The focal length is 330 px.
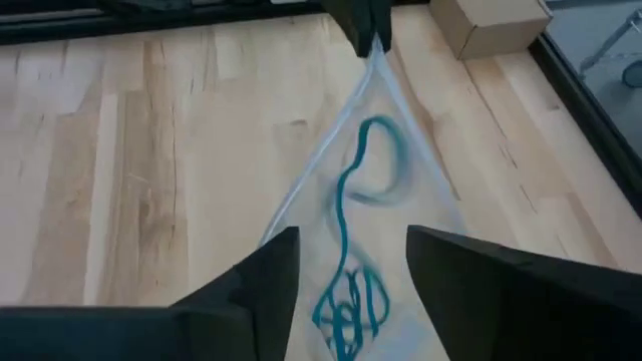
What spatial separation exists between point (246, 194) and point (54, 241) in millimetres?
176

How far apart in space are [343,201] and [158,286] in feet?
0.602

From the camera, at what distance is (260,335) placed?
67mm

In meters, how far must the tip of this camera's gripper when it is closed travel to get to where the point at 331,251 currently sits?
0.198

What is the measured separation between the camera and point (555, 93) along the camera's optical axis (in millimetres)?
404

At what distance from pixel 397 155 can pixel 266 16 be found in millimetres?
263

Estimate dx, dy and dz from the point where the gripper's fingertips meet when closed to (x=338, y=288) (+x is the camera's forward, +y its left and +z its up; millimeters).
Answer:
(179, -4, -76)

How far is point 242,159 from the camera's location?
339 mm

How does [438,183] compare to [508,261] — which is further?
[438,183]

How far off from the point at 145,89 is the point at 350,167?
0.253 meters

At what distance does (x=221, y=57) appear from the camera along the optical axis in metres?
0.400

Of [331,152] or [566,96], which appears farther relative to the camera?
[566,96]

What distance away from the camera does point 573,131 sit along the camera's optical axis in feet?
1.242

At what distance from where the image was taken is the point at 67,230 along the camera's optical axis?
0.297 meters

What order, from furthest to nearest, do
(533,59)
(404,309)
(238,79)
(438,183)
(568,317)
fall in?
(533,59) > (238,79) > (438,183) > (404,309) > (568,317)

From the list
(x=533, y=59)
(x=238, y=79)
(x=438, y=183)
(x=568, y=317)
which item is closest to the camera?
(x=568, y=317)

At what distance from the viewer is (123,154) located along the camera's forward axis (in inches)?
13.17

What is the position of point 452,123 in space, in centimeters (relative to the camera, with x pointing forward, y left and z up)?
(37.4, -15.1, 6.7)

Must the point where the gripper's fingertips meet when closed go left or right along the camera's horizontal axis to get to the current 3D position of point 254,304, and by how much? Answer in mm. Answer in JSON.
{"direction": "left", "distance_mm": 24}

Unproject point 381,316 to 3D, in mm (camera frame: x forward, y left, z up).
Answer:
(279, -51, -116)

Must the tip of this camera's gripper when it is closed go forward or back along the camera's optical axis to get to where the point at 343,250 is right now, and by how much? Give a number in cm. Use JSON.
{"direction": "forward", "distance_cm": 19.4}

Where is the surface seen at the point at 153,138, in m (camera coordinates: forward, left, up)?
(0.345, 0.179, 0.046)

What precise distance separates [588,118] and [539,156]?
0.081 meters

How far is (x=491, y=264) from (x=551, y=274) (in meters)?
0.013

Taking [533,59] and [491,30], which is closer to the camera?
[491,30]

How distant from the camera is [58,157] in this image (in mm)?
329

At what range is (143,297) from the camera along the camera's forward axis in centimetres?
27.6
